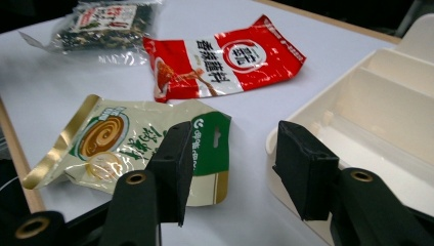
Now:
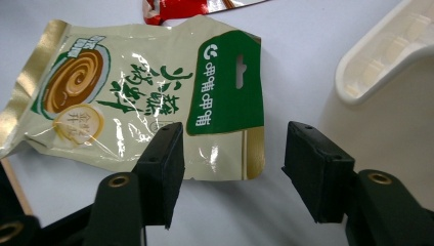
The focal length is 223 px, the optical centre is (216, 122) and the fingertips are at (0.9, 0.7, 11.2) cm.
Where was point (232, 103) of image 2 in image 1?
[210, 156]
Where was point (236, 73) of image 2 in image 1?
[214, 137]
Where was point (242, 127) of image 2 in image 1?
[215, 171]
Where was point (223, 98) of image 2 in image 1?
[204, 153]
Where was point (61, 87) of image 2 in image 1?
[93, 139]
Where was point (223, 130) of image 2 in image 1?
[203, 173]
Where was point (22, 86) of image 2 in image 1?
[63, 138]
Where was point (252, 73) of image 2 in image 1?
[224, 138]
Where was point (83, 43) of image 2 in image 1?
[110, 111]
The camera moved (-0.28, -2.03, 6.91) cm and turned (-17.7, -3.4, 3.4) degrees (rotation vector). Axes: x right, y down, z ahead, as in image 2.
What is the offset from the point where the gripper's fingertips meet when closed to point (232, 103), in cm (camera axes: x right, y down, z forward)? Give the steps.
In image 1: (210, 156)
Lens distortion: small
Corrected for the turn = (210, 156) rotated by (17.7, 3.4, -3.4) degrees = (223, 86)
Disparity in y = 86 - 103 = -17 px
Pixels from centre = 86 - 122 = -36 px
Depth = (focal length × move down - pixels from centre × move ahead) / disparity = (223 × (-2.03) - (-36) × 6.91) / (-17) = (-452.69 - (-248.76)) / (-17) = -203.93 / (-17) = 12.0 cm
Right of the camera = (x - centre x) × depth / focal length = (232 - 216) × 12.0 / 223 = 0.9 cm
Down from the camera = (y - centre y) × depth / focal length = (103 - 122) × 12.0 / 223 = -1.0 cm
Offset = (right, down, depth) - fingertips = (0.9, -1.0, 12.0) - (0.9, 0.7, 11.2) = (0.0, -1.7, 0.8) cm
Between the fingers? maybe
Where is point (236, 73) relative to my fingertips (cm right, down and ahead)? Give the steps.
In image 1: (214, 137)
Lens distortion: small
Corrected for the turn = (214, 137) rotated by (17.7, 3.4, -3.4) degrees = (226, 67)
Disparity in x = 226 - 236 = -10 px
Pixels from centre = 226 - 216 = 10 px
Depth = (focal length × move right - pixels from centre × move ahead) / disparity = (223 × (-0.28) - 10 × 6.91) / (-10) = (-62.44 - 69.1) / (-10) = -131.54 / (-10) = 13.2 cm
Right of the camera = (x - centre x) × depth / focal length = (236 - 216) × 13.2 / 223 = 1.2 cm
Down from the camera = (y - centre y) × depth / focal length = (73 - 122) × 13.2 / 223 = -2.9 cm
Offset = (right, down, depth) - fingertips = (1.2, -2.9, 13.2) - (0.9, 0.7, 11.2) = (0.3, -3.6, 2.0) cm
Between the fingers? no
